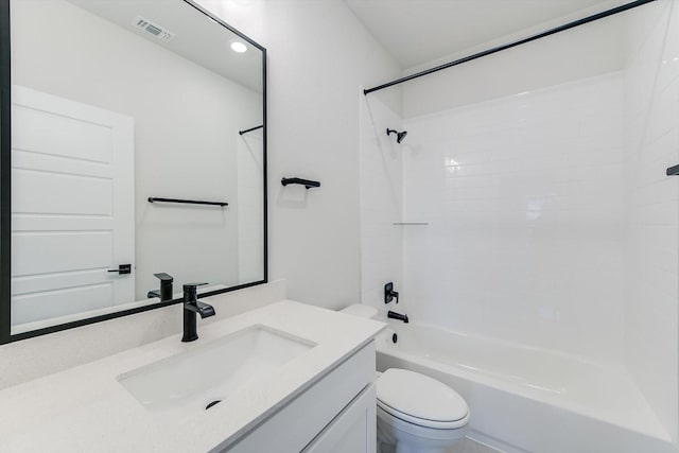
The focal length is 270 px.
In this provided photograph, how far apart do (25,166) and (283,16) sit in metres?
1.26

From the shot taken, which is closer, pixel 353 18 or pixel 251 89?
pixel 251 89

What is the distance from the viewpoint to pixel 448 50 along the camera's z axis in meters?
2.25

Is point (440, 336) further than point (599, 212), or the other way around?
point (440, 336)

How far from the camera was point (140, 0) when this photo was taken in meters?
0.88

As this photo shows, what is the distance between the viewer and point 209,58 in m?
1.09

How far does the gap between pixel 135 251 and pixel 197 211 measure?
9.8 inches

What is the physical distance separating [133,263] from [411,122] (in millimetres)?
2363

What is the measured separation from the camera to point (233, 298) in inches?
43.3

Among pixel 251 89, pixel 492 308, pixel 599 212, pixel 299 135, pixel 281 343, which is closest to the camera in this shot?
pixel 281 343

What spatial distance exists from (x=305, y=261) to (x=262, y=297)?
0.34m

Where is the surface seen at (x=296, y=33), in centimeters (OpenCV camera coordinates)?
(-23, -104, 144)

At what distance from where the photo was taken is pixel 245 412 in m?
0.54

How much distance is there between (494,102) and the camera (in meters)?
2.12

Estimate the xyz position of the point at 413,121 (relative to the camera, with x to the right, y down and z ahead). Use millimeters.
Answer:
(680, -968, 2479)

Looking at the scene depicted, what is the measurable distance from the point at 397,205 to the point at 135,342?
2044 millimetres

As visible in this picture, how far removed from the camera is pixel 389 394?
128cm

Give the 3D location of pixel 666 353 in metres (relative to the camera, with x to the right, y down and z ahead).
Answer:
(1.44, 0.56, 1.19)

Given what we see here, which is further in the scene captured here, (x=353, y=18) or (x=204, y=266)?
(x=353, y=18)

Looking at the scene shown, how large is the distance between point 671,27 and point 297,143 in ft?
5.77

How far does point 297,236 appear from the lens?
1.45 m

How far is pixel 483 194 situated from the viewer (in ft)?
7.11

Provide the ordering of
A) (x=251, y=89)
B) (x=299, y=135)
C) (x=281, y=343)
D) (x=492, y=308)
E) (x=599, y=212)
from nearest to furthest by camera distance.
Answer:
(x=281, y=343) → (x=251, y=89) → (x=299, y=135) → (x=599, y=212) → (x=492, y=308)
